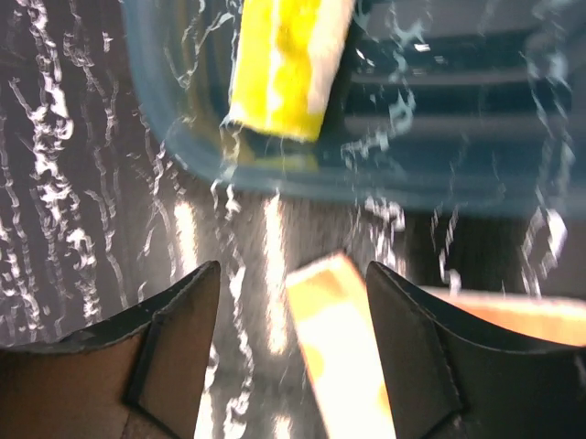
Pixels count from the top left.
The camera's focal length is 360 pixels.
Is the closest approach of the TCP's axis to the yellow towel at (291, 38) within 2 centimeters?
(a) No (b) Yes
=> a
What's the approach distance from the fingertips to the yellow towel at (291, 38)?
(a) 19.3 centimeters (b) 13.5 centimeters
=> b
